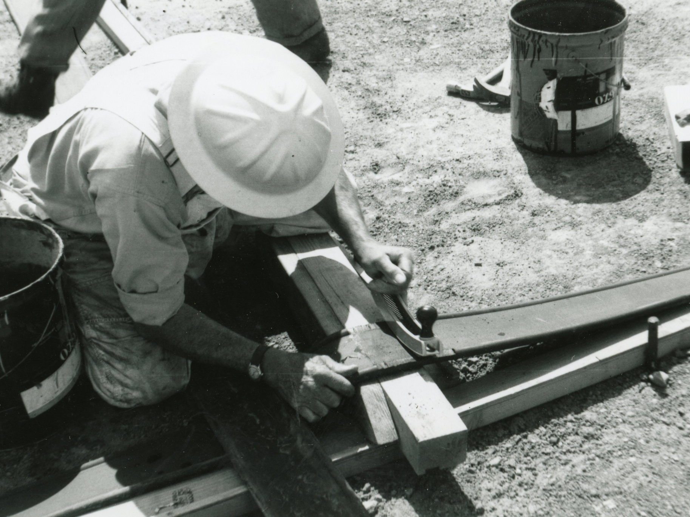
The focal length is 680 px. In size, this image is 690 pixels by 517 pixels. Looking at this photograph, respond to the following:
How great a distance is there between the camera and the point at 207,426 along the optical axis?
2444mm

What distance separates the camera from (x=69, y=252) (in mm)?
2652

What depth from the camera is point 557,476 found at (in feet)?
7.29

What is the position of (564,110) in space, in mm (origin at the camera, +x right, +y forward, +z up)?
(1257, 3854, 851)

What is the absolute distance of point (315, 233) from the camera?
3.11m

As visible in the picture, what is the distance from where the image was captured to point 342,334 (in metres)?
2.47

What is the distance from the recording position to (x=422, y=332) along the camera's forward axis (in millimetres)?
2361

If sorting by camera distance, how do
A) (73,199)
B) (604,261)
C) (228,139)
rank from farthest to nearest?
(604,261) > (73,199) > (228,139)

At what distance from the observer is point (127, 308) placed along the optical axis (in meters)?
2.34

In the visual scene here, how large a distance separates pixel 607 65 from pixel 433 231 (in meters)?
1.37

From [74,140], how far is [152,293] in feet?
1.89

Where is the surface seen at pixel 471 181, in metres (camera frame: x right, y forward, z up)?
(0.72, 3.84, 0.44)

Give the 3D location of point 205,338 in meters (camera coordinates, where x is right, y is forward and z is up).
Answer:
(-0.48, 2.33, -0.28)

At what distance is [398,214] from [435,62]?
1968 mm

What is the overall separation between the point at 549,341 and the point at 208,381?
1316 mm

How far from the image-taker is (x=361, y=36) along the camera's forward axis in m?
5.63

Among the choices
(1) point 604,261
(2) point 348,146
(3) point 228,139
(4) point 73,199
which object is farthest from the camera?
(2) point 348,146

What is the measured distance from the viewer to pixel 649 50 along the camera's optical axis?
480cm

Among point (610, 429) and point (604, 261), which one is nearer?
point (610, 429)

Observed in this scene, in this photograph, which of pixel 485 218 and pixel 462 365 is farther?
pixel 485 218

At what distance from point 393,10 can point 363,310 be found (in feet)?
13.4

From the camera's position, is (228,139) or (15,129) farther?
(15,129)

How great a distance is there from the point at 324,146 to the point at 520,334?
101cm
